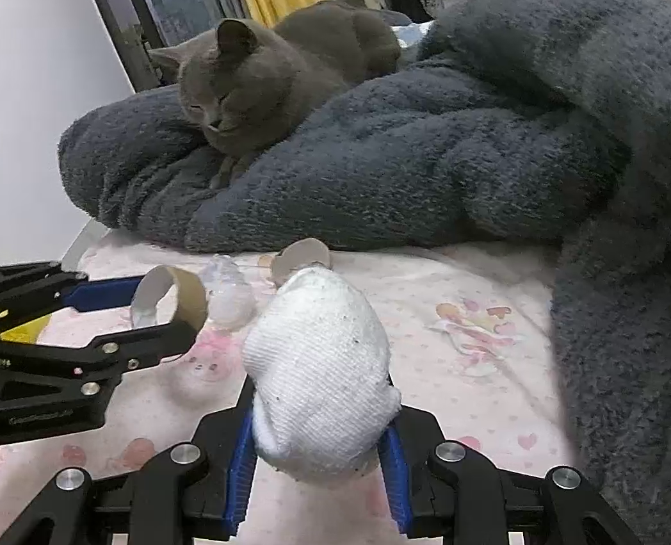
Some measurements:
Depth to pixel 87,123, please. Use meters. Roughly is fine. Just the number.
0.36
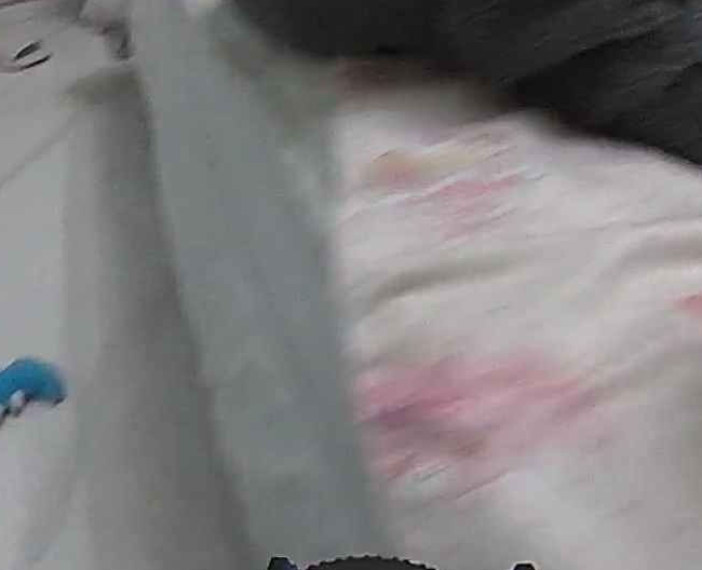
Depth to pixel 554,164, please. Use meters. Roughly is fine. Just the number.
0.22
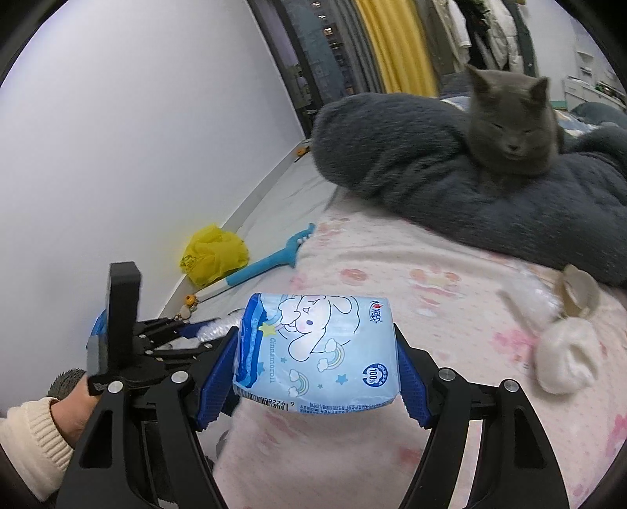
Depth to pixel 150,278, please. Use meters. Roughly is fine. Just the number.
0.90
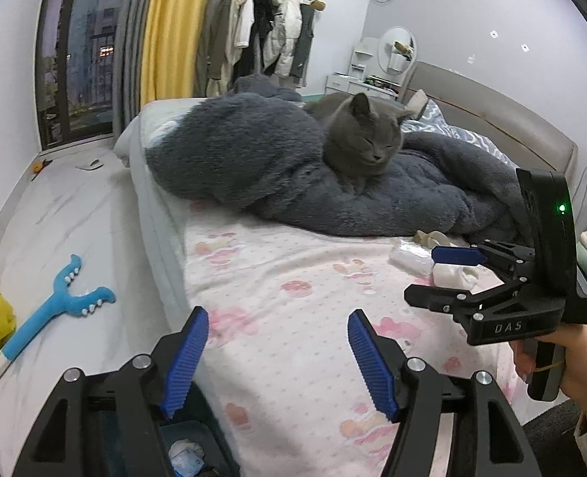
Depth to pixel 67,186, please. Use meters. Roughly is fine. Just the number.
1.02
